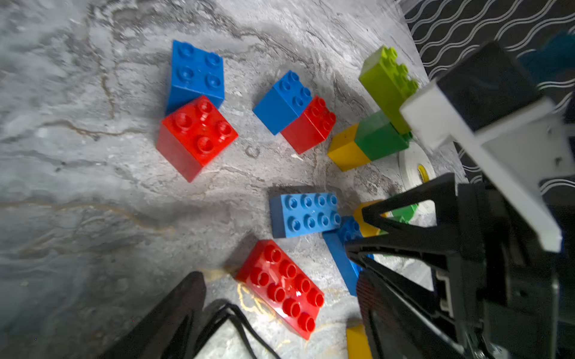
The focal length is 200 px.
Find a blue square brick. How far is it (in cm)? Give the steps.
Pixel: (280, 107)
Edges: (263, 123), (302, 85)
Span in the image = sqrt((302 - 263)^2 + (123 - 85)^2) = 54 px
Actual span: about 4.7 cm
Depth = focal length * actual span / span in the image = 200 * 4.7 / 54 = 17.4 cm
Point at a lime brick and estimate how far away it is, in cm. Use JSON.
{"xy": [384, 79], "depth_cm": 15.5}
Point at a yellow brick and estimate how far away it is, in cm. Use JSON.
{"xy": [346, 153], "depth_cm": 22.3}
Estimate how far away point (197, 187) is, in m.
0.144
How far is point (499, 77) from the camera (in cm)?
8.7
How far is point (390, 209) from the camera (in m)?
0.180
